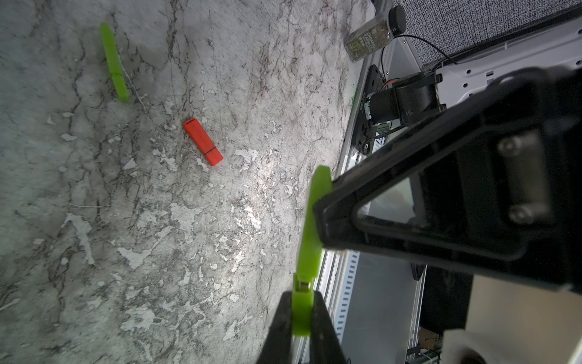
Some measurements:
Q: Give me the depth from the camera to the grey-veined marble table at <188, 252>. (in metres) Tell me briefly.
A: It's 0.242 m away.
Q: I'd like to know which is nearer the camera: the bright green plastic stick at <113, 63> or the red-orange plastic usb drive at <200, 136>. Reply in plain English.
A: The bright green plastic stick, by the look of it.
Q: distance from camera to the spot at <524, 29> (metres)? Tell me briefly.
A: 0.507 m, roughly.
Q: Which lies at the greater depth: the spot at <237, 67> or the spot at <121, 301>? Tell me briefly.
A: It's the spot at <237, 67>.
